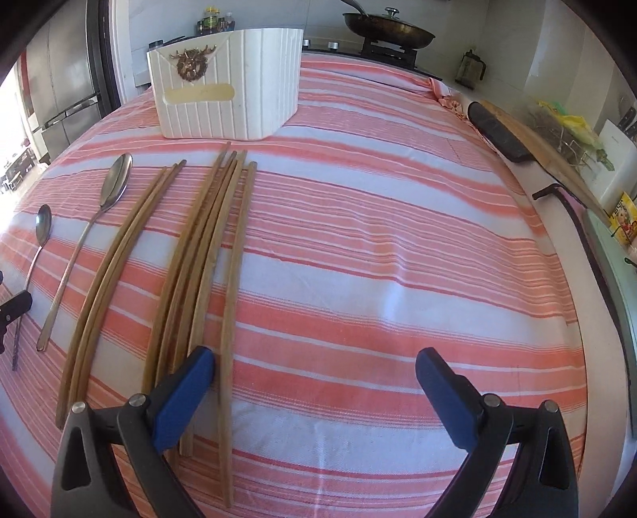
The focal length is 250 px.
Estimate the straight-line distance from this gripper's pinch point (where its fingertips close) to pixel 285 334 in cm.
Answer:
1.9

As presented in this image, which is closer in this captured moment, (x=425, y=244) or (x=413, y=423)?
(x=413, y=423)

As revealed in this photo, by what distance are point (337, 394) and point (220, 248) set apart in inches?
4.25

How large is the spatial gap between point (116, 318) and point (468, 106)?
64.5 centimetres

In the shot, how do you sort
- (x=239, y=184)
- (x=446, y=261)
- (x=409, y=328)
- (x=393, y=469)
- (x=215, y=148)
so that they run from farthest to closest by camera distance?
(x=215, y=148) → (x=239, y=184) → (x=446, y=261) → (x=409, y=328) → (x=393, y=469)

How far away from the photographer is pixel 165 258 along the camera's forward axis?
13.6 centimetres

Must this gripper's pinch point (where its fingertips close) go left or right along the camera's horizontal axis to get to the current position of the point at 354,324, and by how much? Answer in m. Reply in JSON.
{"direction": "right", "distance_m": 0.020}

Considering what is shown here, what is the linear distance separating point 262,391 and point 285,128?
0.259 meters

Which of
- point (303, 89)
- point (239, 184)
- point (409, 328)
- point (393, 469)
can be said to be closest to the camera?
point (393, 469)

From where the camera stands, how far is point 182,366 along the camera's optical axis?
3.42 inches

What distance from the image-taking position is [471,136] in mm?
318

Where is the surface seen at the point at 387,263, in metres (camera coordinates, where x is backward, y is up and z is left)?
(-0.150, 0.008, -0.046)

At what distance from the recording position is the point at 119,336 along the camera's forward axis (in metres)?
0.105

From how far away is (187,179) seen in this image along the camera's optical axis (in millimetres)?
180

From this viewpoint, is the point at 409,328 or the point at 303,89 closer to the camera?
the point at 409,328

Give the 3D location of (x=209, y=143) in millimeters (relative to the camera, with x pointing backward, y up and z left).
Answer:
(-214, 139, 111)

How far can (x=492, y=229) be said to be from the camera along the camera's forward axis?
181mm

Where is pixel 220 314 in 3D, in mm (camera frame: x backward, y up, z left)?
(-122, -21, 50)

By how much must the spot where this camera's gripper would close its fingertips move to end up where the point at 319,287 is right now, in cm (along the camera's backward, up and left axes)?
(-0.7, 3.0, -0.2)

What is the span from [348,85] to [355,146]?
0.307 m

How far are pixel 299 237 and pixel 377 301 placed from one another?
2.47 inches

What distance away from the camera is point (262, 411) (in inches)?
3.85

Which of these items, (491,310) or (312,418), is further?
(491,310)

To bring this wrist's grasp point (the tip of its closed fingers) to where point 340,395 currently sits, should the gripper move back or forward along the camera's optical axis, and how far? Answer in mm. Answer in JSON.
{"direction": "back", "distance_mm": 24}

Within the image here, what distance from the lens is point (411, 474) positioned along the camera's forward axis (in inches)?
3.25

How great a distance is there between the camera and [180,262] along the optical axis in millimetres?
135

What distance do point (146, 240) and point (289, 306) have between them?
0.113 metres
